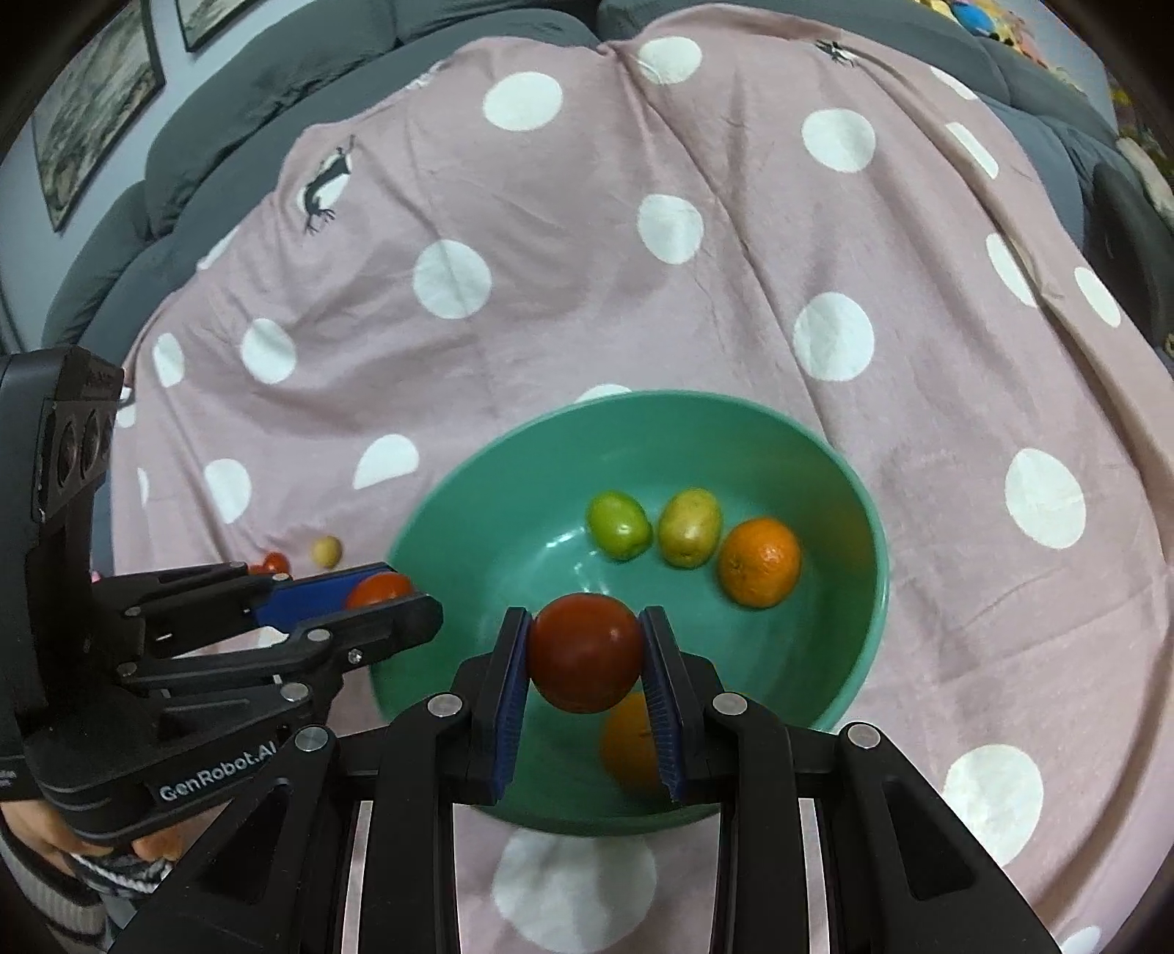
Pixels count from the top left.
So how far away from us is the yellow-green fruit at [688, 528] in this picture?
Approximately 22.4 centimeters
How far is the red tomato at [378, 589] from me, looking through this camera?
Approximately 14.7 centimeters
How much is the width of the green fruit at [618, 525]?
Approximately 3.3 centimeters
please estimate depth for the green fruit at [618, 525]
Approximately 24.3 centimeters
